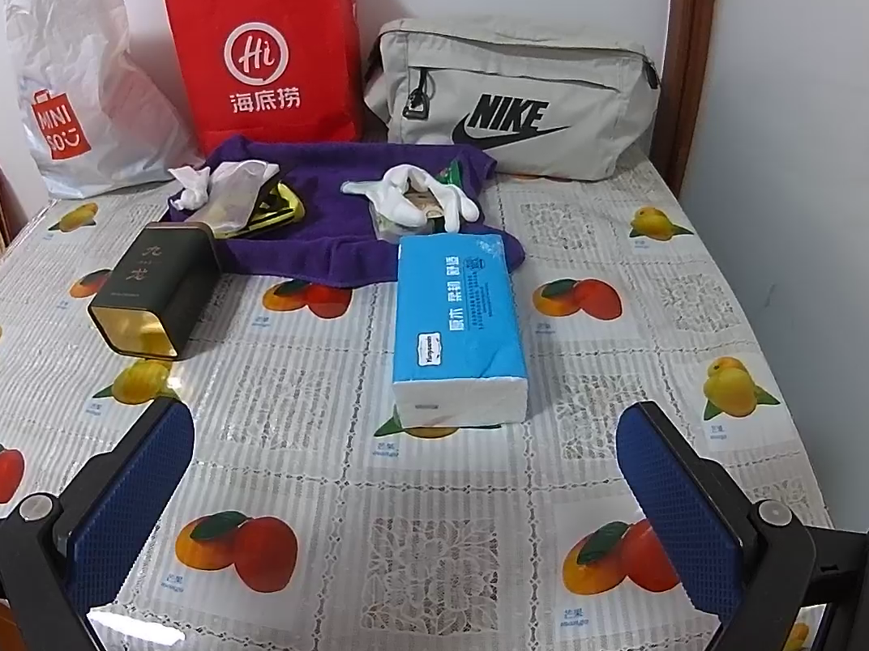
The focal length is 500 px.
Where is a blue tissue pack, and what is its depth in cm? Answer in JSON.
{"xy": [460, 368], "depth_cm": 31.3}
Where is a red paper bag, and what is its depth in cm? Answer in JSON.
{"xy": [267, 39], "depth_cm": 56.1}
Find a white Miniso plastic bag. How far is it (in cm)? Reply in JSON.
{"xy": [100, 126], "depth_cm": 53.7}
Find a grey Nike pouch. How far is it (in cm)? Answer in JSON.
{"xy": [555, 101], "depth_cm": 55.7}
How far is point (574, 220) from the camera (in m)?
0.53
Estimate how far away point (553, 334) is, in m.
0.40
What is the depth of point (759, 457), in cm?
28.6
